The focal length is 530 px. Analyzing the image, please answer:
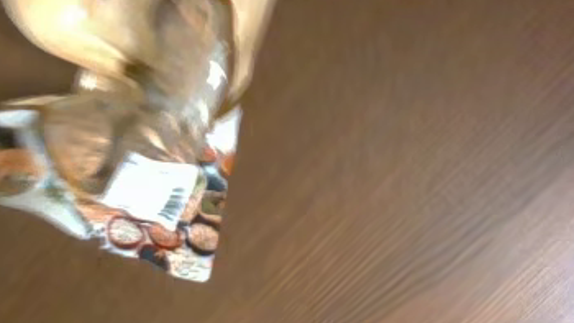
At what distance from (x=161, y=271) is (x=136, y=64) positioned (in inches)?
4.72

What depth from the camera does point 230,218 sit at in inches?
12.00

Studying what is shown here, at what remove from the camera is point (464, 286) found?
307mm

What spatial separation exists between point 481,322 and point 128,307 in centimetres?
19.9

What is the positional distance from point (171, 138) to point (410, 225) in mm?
140

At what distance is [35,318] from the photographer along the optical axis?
30.2 centimetres

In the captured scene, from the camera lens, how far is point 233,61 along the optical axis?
296 millimetres

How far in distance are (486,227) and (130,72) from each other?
213mm

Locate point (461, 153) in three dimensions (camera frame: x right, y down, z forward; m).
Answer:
(0.092, -0.004, 0.308)

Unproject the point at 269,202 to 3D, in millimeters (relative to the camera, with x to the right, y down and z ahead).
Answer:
(-11, 24, 305)

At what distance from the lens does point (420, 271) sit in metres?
0.307

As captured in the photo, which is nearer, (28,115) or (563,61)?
(28,115)

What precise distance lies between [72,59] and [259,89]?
11.0 cm

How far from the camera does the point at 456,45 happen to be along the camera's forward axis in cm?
30.9

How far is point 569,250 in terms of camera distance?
0.308 m

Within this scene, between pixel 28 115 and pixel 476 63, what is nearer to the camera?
pixel 28 115

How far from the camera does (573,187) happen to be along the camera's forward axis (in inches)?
12.15

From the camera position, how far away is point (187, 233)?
0.990ft

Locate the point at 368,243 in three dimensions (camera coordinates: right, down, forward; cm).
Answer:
(4.3, 4.6, 30.6)

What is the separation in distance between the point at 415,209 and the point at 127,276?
0.555 feet
